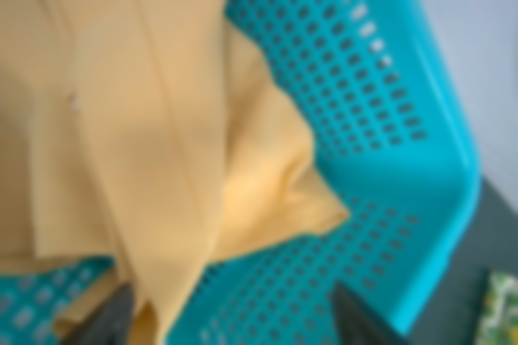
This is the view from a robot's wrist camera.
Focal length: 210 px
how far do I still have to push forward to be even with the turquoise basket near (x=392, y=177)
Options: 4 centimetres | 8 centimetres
8 centimetres

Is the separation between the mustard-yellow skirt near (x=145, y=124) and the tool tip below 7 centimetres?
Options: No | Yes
No

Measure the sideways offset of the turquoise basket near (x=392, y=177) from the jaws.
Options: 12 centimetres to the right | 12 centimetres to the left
12 centimetres to the right

